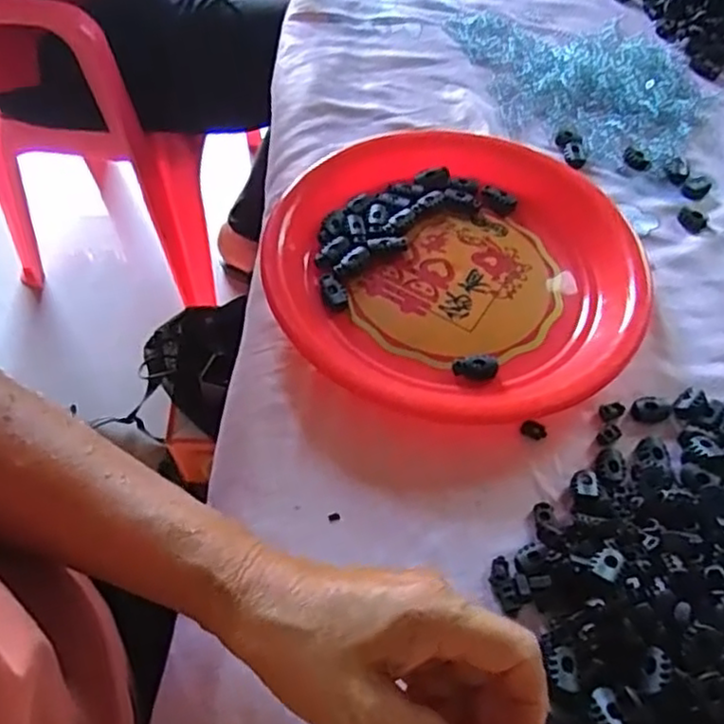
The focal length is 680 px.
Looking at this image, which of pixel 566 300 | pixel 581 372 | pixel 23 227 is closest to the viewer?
pixel 581 372

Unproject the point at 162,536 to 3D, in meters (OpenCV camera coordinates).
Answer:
(-0.086, 0.075, 0.293)

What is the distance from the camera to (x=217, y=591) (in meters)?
0.284

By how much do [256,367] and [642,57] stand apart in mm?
463

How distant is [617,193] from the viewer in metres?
0.541

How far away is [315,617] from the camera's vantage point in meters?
0.275

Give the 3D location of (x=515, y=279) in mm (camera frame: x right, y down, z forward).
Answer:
(110, -59, 485)

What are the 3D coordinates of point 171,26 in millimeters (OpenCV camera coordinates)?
(-207, -366, 742)

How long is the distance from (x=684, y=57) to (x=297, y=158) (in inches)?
14.85

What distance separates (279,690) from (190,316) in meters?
0.678

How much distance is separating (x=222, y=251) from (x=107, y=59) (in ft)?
1.210

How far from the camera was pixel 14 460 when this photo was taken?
308 millimetres

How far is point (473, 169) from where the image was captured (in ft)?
1.758

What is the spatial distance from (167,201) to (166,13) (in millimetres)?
260

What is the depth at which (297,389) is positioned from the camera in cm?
43.0

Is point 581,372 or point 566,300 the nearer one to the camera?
point 581,372

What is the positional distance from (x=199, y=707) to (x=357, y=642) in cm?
11.8

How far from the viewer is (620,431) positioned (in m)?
0.421

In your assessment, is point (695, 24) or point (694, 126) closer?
point (694, 126)

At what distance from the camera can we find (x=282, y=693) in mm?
269

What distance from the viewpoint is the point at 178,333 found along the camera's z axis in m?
0.891

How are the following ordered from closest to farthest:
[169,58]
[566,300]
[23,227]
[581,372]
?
[581,372]
[566,300]
[169,58]
[23,227]

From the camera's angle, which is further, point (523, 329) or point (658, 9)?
point (658, 9)
